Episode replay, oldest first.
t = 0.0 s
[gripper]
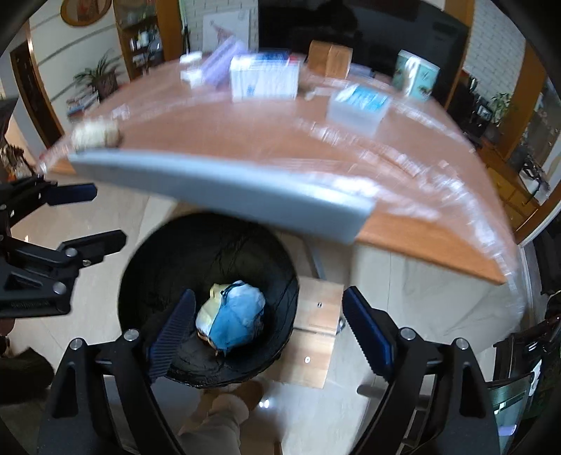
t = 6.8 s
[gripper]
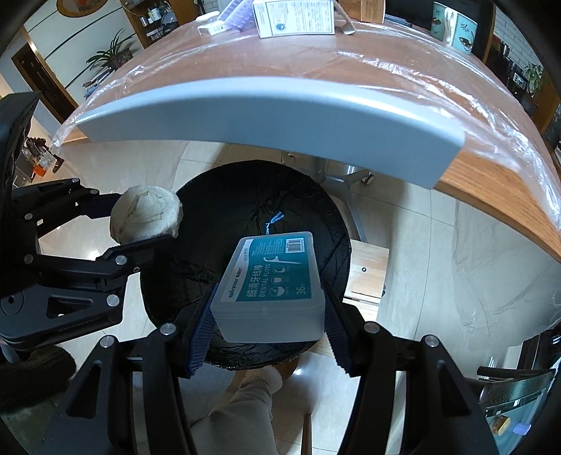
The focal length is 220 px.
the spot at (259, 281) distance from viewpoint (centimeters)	11
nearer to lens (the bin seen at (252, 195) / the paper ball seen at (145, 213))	paper ball
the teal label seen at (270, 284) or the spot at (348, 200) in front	teal label seen at (270, 284)
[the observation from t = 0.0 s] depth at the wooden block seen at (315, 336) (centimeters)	44
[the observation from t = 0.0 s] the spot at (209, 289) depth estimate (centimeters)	42
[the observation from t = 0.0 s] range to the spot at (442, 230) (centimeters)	13
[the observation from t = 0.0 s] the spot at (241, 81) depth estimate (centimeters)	20
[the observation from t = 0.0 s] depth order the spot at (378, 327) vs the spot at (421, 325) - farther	spot at (421, 325)
